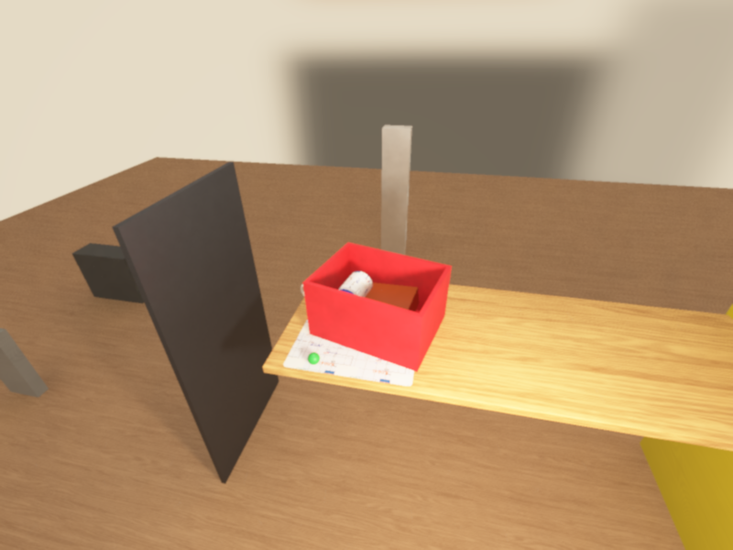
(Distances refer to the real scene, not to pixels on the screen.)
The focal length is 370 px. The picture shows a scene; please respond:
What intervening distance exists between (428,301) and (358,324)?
0.233 metres

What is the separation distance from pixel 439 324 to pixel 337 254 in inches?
17.35

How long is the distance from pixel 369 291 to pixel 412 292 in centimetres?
15.6

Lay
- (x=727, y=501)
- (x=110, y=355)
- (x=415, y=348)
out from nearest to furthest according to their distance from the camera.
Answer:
1. (x=415, y=348)
2. (x=727, y=501)
3. (x=110, y=355)

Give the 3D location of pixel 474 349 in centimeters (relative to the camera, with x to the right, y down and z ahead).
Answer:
(35.8, 24.8, 122.7)

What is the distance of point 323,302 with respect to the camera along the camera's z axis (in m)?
1.180

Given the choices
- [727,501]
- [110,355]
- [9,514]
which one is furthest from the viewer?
[110,355]

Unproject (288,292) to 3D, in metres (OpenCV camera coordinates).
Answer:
(-0.618, 0.141, 2.913)

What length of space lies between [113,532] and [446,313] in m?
1.629

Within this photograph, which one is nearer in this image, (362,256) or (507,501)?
(362,256)

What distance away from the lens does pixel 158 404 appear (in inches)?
80.45

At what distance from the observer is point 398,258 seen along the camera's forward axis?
1.321 meters

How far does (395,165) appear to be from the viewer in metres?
2.852

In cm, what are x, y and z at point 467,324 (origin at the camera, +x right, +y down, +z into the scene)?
(36.5, 18.0, 133.1)

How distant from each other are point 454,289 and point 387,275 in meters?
0.322

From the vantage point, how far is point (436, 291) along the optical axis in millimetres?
1128

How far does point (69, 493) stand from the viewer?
1.651 meters

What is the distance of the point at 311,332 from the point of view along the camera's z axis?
1.290 m

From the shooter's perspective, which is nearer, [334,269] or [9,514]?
[334,269]

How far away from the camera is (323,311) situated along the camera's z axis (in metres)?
1.203

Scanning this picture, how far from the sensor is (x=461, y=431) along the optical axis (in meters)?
1.886

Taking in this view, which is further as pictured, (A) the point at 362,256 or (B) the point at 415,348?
(A) the point at 362,256

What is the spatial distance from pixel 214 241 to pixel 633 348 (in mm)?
1516
